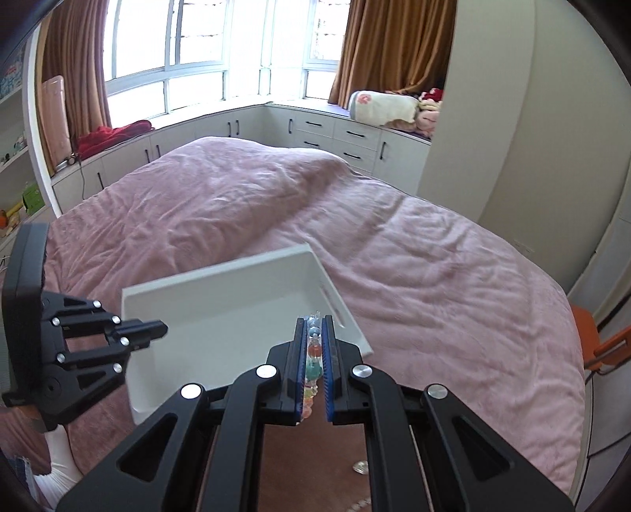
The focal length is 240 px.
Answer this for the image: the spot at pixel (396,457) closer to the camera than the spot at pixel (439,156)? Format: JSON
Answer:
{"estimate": true}
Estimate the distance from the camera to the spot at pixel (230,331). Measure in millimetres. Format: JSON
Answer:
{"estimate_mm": 356}
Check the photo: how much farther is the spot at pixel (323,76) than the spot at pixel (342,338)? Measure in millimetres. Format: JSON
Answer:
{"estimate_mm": 1565}
